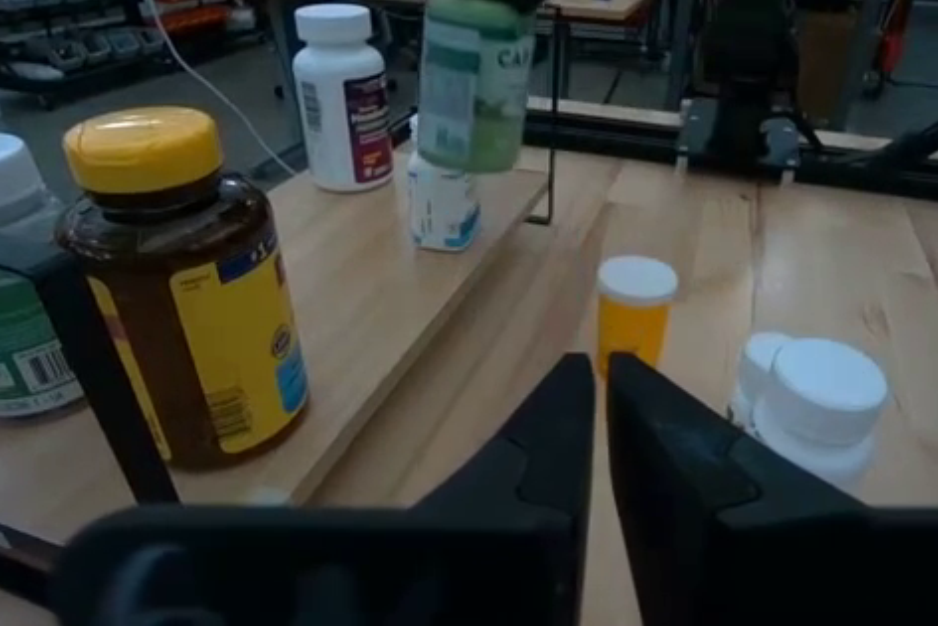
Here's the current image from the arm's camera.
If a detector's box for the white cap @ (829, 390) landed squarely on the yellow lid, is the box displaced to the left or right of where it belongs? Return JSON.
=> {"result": "left"}
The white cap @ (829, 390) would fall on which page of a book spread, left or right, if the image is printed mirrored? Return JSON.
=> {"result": "left"}
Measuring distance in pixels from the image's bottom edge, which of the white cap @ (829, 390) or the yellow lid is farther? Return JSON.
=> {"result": "the yellow lid"}
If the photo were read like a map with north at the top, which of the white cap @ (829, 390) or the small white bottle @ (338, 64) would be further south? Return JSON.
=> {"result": "the white cap"}
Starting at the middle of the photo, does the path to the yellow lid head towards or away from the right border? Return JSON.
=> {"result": "away from"}
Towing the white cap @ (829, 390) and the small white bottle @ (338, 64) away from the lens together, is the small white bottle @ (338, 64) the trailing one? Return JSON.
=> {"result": "no"}
